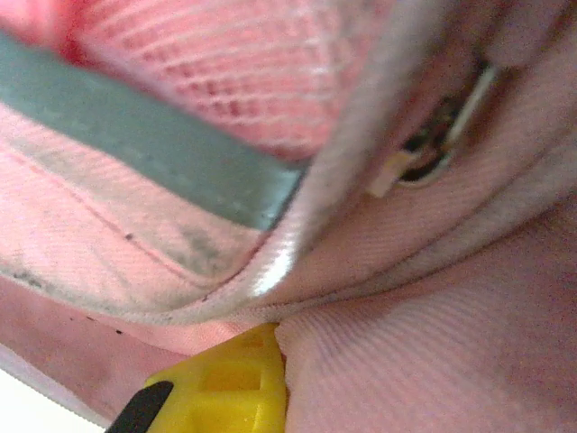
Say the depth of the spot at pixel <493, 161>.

0.057 metres

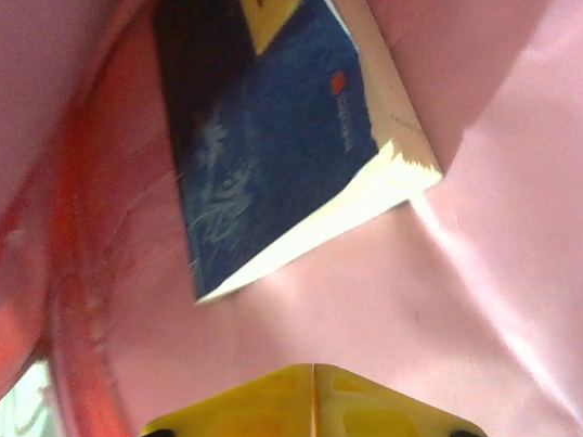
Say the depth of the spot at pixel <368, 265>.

0.154 metres

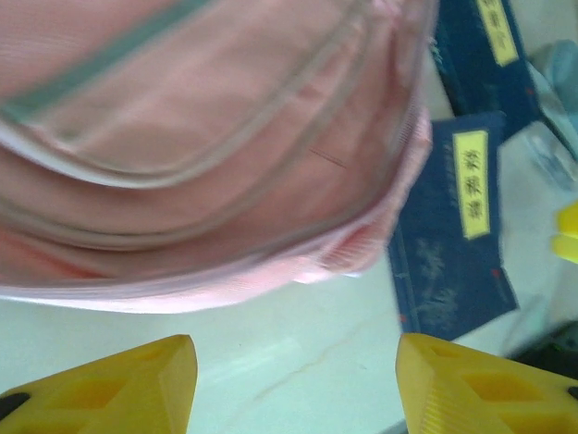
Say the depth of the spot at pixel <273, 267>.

0.161 metres

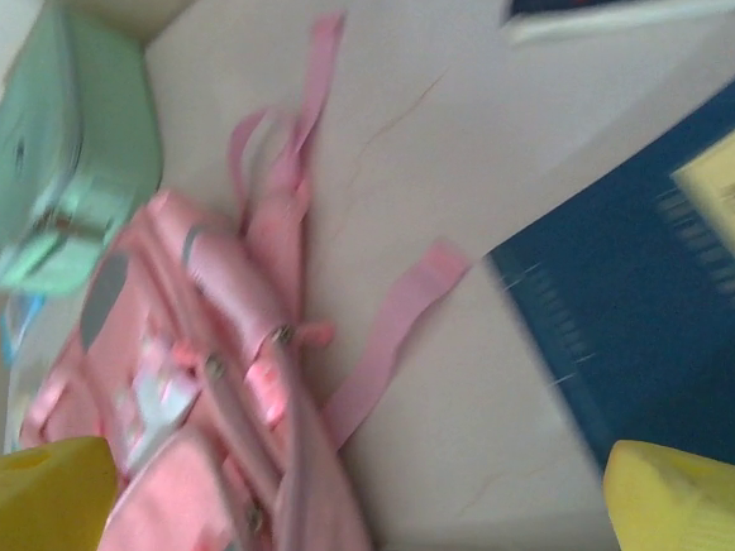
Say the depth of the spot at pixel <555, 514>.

0.219 metres

